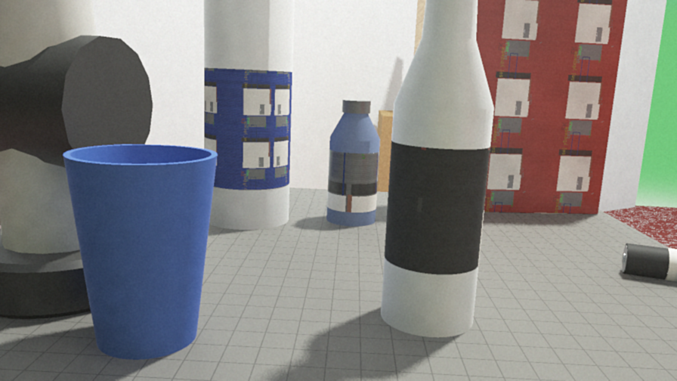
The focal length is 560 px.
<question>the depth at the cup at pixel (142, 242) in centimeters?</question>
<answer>28</answer>
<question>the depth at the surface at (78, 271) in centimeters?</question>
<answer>34</answer>
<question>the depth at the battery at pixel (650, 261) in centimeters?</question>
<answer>46</answer>
